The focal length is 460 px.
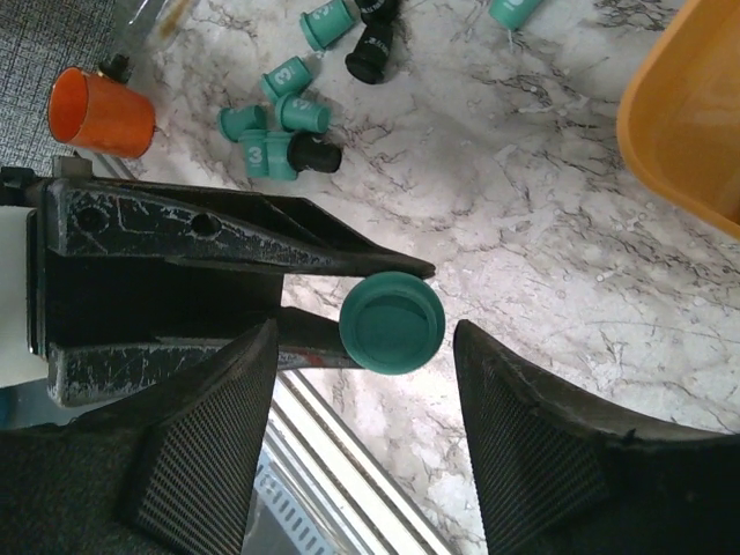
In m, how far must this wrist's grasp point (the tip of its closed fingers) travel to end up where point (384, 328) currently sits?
0.01

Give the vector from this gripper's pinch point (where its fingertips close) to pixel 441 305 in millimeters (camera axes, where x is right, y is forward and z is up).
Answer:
(29, 5, 9)

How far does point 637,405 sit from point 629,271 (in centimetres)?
8.7

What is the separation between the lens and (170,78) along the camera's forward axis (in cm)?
54.6

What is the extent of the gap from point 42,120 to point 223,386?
0.69 m

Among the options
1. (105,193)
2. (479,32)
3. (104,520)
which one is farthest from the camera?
(479,32)

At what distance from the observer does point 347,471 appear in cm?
40.3

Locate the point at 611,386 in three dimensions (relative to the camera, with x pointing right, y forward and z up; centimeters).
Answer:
(15.9, 30.0, -7.1)

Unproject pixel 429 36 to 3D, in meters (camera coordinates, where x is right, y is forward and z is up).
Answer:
(0.047, 0.374, 0.202)

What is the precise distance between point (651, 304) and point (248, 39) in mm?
456

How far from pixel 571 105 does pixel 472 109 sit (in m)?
0.07

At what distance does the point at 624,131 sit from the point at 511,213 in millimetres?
105

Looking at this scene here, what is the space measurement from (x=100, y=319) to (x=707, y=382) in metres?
0.33

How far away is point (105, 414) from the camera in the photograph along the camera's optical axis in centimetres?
7.8

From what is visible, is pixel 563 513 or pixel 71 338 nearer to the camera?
pixel 563 513

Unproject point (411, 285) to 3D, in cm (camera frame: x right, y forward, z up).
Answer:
(1.3, 15.0, -0.2)

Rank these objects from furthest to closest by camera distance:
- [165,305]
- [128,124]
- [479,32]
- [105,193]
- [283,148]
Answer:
[128,124]
[283,148]
[479,32]
[165,305]
[105,193]

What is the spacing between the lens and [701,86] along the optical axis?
27.6 centimetres

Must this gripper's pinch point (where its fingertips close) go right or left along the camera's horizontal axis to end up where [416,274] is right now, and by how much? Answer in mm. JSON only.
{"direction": "right", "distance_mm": 21}

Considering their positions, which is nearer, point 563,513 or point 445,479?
point 563,513

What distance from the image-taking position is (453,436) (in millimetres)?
354

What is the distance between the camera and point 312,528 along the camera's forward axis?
0.42 m

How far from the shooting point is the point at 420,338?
0.500 ft

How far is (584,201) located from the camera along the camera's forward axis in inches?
12.26

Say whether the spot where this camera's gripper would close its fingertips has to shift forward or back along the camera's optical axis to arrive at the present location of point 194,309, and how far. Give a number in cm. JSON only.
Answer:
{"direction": "forward", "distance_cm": 3.4}

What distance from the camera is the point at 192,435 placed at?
82 mm
